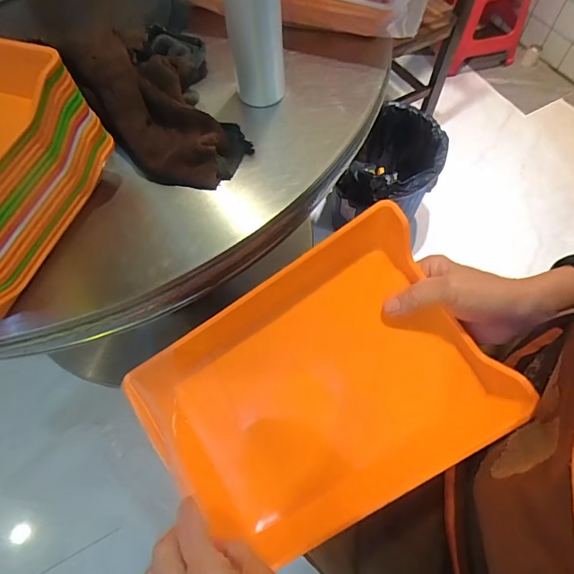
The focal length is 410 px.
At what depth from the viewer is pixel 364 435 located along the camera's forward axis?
36.0 cm

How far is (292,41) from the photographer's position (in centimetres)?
52.3

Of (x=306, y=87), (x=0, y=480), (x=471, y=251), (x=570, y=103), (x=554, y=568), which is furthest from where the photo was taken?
(x=570, y=103)

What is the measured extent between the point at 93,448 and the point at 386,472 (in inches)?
34.32

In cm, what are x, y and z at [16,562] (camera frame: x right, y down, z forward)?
(-56.7, 57.8, 85.1)

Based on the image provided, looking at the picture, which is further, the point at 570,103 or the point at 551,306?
the point at 570,103

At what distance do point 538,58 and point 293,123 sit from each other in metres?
1.60

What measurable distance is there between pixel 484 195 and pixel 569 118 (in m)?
0.50

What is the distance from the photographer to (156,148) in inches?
14.97

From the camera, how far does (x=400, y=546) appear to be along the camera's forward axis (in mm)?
361

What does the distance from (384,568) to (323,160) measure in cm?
39.0

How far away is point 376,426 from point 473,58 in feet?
5.45

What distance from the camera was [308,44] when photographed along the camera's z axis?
1.704 feet

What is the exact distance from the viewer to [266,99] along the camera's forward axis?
1.435 feet

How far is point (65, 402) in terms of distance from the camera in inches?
40.92

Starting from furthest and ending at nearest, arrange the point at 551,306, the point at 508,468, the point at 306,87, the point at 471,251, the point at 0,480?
the point at 471,251 → the point at 0,480 → the point at 306,87 → the point at 551,306 → the point at 508,468

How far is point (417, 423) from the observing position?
0.35m

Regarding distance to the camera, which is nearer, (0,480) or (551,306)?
(551,306)

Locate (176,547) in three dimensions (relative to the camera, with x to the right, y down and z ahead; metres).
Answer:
(-0.072, 0.171, 0.268)

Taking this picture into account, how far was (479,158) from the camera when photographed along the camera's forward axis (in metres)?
1.33

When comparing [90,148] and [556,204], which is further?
[556,204]

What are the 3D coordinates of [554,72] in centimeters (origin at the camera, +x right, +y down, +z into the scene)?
(95.8, -76.8, 145.7)

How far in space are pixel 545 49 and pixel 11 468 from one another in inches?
84.76
